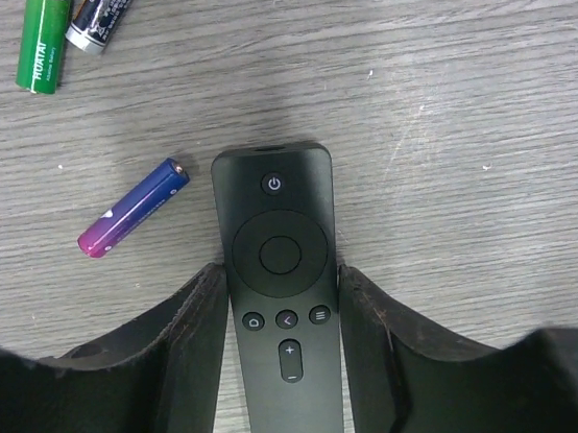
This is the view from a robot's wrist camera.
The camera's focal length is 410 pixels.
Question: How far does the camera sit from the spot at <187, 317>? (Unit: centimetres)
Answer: 9.4 centimetres.

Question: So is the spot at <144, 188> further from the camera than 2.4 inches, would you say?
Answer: Yes.

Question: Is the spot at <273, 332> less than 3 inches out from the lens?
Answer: No.

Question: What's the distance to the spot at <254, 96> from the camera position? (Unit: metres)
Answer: 0.132 metres.

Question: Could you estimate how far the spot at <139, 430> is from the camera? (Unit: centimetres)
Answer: 6.1 centimetres.

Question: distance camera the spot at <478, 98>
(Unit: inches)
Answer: 5.3 inches.

